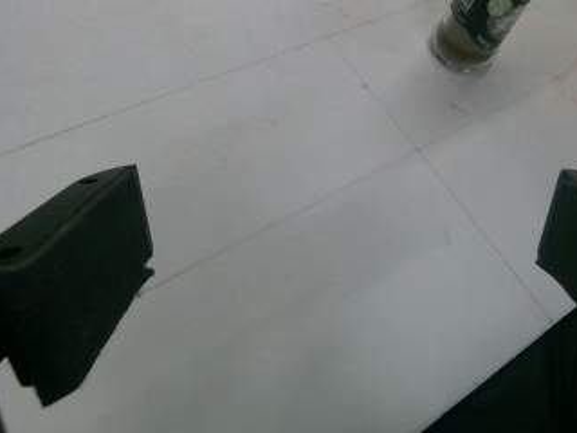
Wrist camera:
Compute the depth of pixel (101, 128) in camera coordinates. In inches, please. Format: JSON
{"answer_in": 7.9}

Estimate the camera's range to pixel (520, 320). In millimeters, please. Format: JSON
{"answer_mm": 173}

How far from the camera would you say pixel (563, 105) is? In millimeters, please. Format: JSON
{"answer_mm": 227}

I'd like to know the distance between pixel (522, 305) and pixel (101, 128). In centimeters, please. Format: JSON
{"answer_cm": 22.1}

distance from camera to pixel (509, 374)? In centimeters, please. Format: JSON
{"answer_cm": 16.6}

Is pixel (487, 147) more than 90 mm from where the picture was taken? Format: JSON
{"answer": true}

